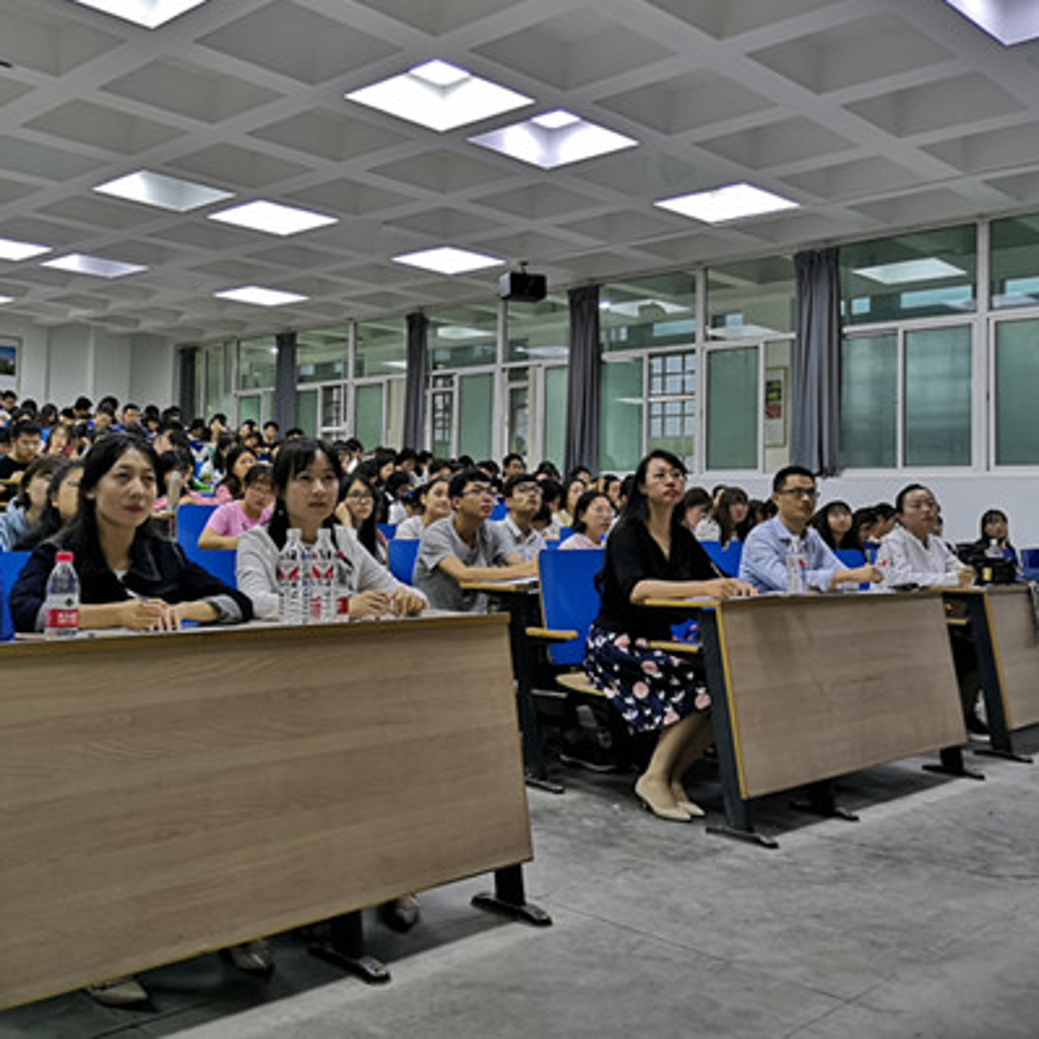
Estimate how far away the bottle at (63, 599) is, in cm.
224.8
